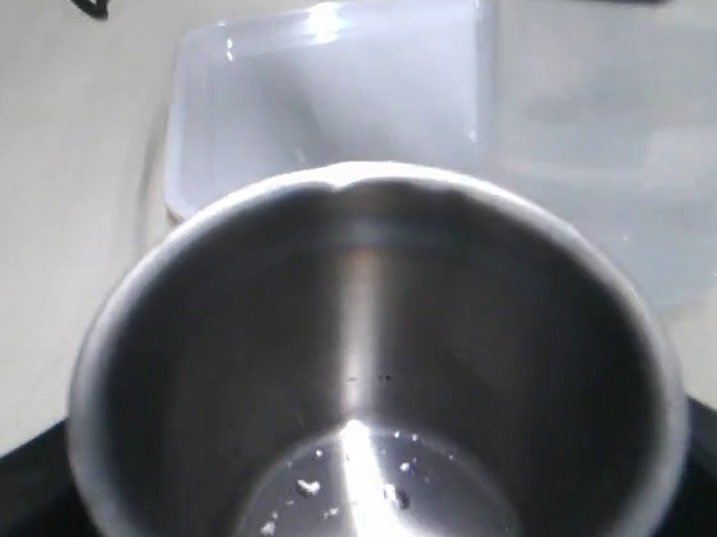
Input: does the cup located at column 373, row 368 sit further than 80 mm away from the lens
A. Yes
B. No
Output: A. Yes
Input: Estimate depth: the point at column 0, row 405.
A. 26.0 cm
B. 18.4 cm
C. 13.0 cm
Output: B. 18.4 cm
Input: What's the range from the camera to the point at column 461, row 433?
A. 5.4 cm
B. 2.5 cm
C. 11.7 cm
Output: C. 11.7 cm
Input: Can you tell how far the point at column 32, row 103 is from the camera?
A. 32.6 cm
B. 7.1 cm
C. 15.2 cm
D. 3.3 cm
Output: A. 32.6 cm
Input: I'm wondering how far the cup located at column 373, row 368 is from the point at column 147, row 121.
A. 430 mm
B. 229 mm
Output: B. 229 mm
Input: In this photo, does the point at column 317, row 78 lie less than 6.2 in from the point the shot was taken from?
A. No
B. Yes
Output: A. No
